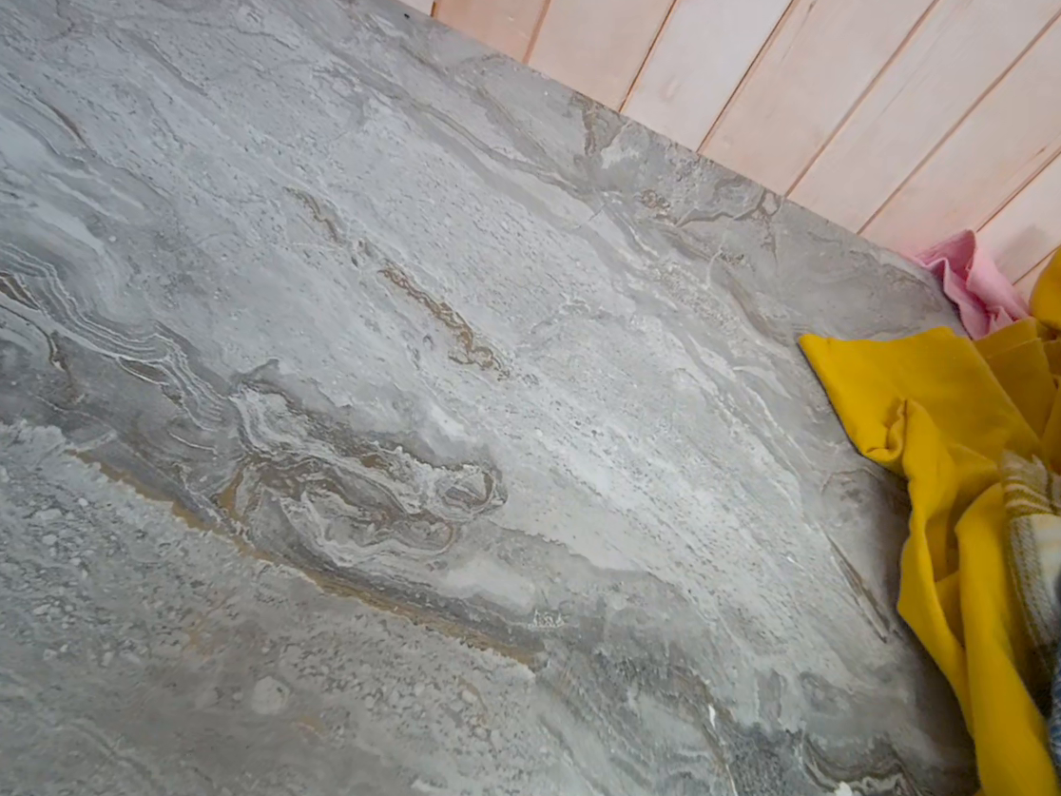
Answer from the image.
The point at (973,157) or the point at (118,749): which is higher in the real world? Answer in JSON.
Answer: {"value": "point at (973,157)"}
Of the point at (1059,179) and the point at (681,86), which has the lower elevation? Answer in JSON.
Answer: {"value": "point at (681,86)"}
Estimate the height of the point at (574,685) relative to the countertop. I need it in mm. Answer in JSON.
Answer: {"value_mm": 0}
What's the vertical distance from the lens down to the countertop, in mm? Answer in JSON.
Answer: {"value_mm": 208}
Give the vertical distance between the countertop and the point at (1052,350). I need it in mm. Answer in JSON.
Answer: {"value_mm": 36}
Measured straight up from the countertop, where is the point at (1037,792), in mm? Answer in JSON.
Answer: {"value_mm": 38}
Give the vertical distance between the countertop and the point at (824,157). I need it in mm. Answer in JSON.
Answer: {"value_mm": 20}
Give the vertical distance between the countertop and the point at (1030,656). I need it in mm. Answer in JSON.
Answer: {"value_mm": 38}
